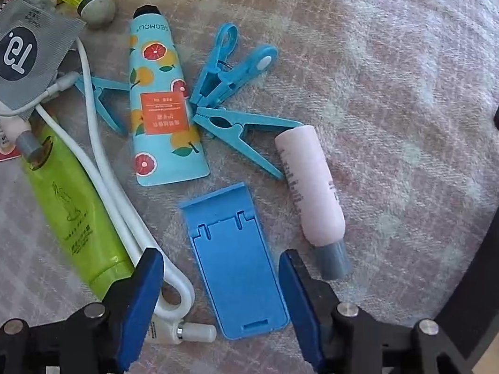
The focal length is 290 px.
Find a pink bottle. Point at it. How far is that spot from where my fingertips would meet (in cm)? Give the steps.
Where the fingertips would meet: at (223, 259), depth ~ 12.9 cm
Pink bottle: at (308, 191), depth ~ 12.2 cm
Ahead = object depth - fingertip depth = 12.2 - 12.9 = -0.7 cm
Right of the fingertips ~ 3.7 cm
Down from the fingertips ~ -3.1 cm
Straight-line distance = sqrt(ahead**2 + right**2 + down**2) = sqrt((-0.7)**2 + 3.7**2 + (-3.1)**2) = 4.9 cm
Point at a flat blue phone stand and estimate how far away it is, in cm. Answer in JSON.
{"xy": [233, 257], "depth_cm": 13.8}
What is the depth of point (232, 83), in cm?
14.2
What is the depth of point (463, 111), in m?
0.121
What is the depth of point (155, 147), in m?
0.139
